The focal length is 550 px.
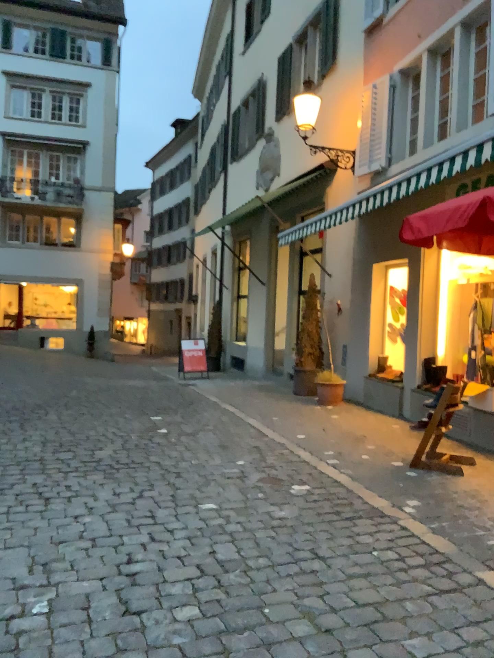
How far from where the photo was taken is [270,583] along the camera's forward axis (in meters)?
2.68

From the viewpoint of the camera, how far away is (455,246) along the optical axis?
330cm

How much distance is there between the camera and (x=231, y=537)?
3.21 metres

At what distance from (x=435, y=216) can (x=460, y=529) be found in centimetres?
198

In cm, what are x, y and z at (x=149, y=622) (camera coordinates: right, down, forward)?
(-41, 127, 232)

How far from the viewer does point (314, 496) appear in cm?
403

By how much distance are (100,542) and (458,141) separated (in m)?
3.68

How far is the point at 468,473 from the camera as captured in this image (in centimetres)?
459

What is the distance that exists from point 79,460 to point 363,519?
242cm

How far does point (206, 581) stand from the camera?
2684 mm

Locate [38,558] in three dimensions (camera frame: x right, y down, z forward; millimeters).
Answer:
(-1079, 1229, 2848)

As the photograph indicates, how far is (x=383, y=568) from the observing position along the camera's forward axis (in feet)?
9.52

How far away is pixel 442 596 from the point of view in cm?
265

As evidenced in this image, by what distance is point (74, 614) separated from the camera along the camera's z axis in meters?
2.35

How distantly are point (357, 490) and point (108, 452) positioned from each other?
87.7 inches

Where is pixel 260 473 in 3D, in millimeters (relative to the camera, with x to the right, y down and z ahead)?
(115, 1255, 4543)
